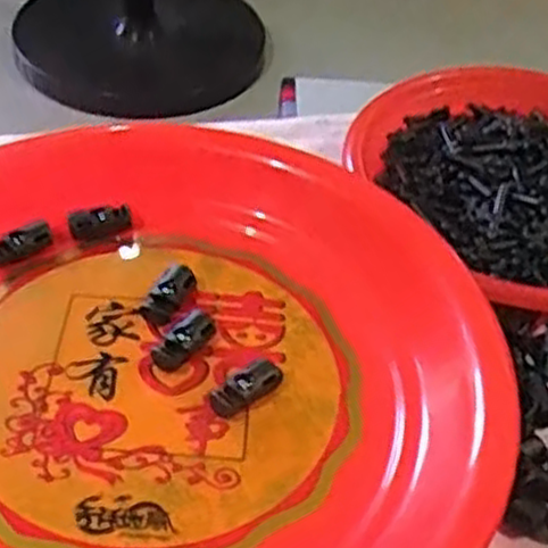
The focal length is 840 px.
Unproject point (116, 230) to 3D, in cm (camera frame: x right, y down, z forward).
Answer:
(-6.9, -1.9, 37.1)

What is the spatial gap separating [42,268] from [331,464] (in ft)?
0.490

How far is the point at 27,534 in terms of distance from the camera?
268 millimetres

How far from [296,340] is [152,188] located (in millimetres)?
96

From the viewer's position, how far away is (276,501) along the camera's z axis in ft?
0.934

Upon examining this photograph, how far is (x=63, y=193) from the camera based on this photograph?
0.364 m

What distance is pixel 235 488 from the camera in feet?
0.937

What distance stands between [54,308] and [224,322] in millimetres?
68

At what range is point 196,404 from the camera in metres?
0.307

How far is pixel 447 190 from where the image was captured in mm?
390

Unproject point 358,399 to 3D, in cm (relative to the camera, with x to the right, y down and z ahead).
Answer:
(3.2, 4.8, 31.8)

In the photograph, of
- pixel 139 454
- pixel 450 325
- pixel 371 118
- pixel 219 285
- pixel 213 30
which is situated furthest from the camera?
pixel 213 30

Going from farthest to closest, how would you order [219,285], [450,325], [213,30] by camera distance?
[213,30], [219,285], [450,325]

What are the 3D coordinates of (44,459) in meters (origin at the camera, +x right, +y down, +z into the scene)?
(-0.080, 0.065, 0.287)

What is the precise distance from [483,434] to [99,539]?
13.5 centimetres

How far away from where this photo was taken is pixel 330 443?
0.995ft

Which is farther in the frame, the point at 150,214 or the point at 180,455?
the point at 150,214

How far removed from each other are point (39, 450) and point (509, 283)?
0.197 m

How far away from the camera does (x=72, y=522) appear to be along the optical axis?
0.272 metres

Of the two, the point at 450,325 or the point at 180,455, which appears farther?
the point at 450,325

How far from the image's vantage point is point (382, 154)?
0.416 m

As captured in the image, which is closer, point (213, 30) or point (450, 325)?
point (450, 325)

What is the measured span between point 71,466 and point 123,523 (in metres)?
0.029
